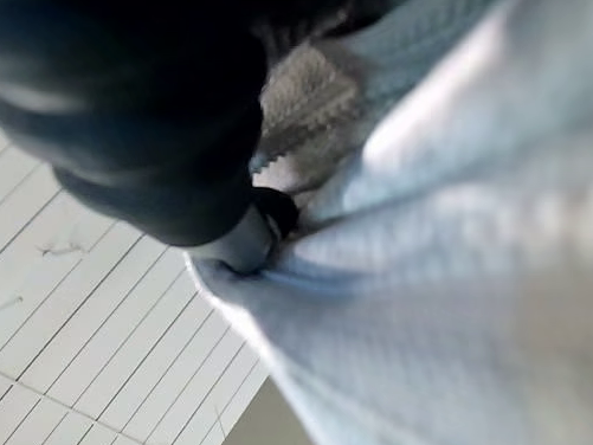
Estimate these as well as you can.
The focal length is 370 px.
| pixel (443,25) distance to camera | 0.083 m |
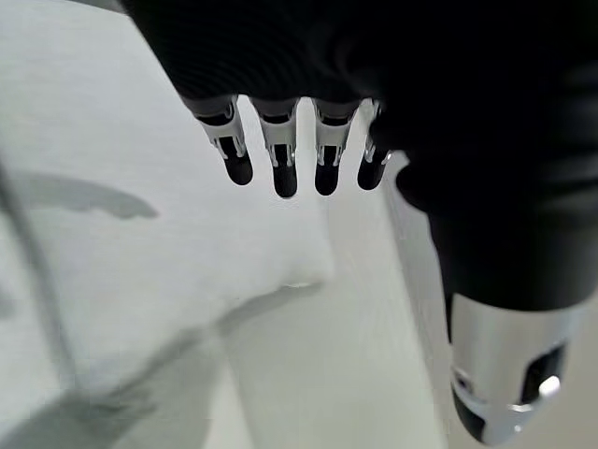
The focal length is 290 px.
| pixel (174,201) distance to camera | 0.302 m |
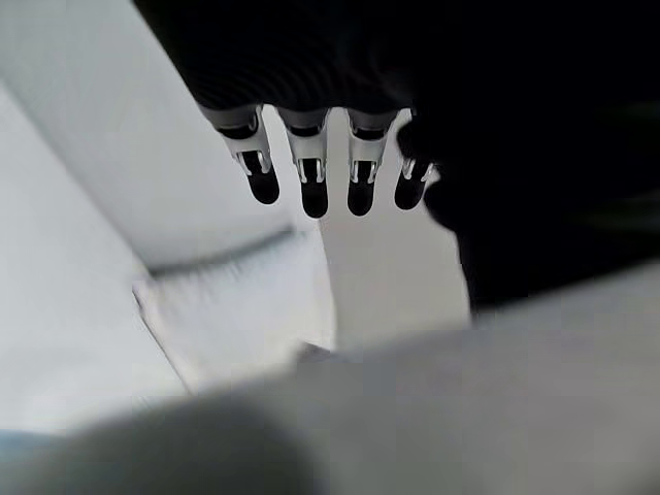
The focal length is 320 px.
| pixel (347,84) distance to camera | 0.061 m |
